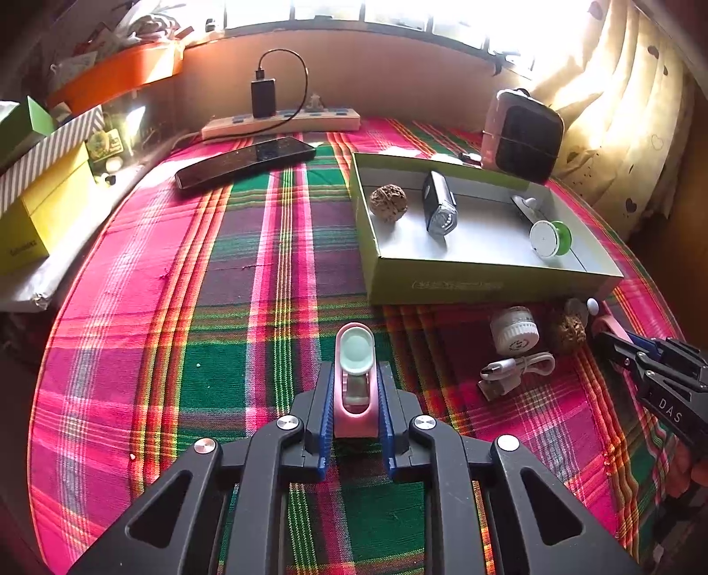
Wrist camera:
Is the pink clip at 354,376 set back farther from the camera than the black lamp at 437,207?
no
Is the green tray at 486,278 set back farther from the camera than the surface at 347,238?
no
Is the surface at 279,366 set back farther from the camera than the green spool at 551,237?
no
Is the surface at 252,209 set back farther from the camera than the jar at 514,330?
yes
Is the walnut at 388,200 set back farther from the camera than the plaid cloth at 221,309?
yes
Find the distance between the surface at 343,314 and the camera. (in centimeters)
about 14.9cm
